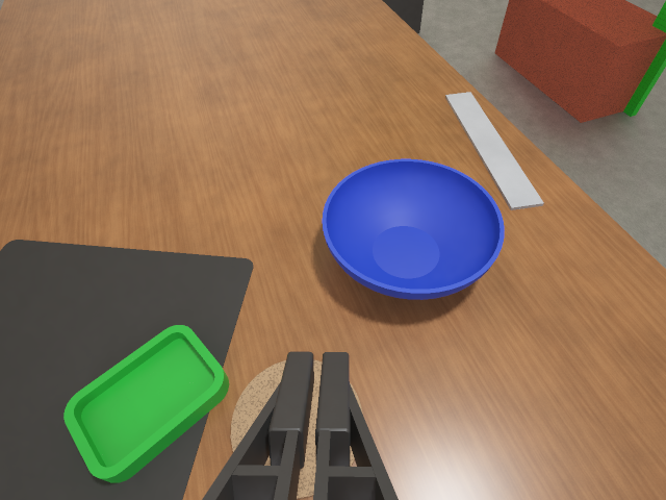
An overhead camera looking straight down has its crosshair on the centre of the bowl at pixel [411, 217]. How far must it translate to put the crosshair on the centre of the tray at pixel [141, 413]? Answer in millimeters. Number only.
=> 220
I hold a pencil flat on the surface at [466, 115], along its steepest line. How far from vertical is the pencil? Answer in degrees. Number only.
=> 90
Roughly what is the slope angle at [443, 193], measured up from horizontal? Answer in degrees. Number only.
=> 52
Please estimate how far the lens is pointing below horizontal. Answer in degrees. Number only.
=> 52
